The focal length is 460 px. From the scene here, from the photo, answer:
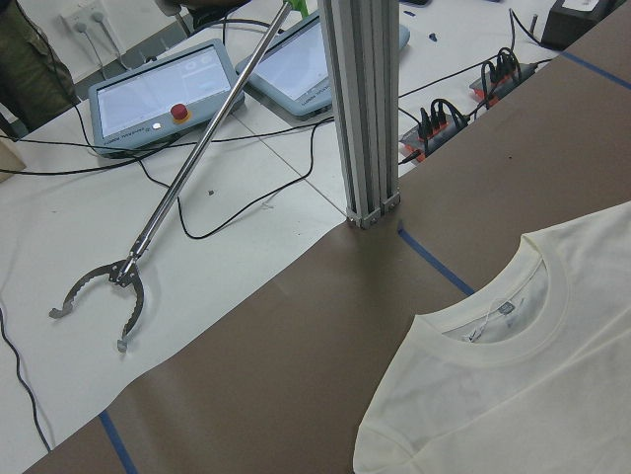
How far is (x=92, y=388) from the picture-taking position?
63.8 centimetres

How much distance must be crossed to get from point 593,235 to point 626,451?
23.2 centimetres

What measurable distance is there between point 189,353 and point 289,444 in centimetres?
15.7

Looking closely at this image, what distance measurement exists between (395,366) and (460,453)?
10.1cm

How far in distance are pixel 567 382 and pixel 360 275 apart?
0.240 metres

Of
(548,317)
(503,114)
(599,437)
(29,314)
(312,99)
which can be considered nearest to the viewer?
(599,437)

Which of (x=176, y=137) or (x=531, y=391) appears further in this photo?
(x=176, y=137)

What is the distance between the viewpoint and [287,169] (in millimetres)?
799

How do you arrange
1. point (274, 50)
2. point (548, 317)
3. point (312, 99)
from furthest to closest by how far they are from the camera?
1. point (274, 50)
2. point (312, 99)
3. point (548, 317)

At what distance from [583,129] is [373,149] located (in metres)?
0.333

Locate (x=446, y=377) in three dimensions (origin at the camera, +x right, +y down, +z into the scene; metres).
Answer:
(0.134, 0.142, 0.473)

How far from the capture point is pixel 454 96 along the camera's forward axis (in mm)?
827

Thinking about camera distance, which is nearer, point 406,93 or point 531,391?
point 531,391

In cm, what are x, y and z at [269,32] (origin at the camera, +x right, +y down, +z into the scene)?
(-8.8, -39.4, 87.2)

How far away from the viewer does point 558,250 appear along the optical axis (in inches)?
20.73

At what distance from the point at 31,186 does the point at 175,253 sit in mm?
365

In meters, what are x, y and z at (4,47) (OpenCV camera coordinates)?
(-0.710, -0.436, 1.037)

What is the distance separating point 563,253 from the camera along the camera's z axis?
524 millimetres

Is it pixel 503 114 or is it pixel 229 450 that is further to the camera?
pixel 503 114

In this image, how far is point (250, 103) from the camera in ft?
2.958

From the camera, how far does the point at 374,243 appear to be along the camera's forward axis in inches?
22.48

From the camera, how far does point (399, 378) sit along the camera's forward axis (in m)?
0.480

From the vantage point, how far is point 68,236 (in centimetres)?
79.3
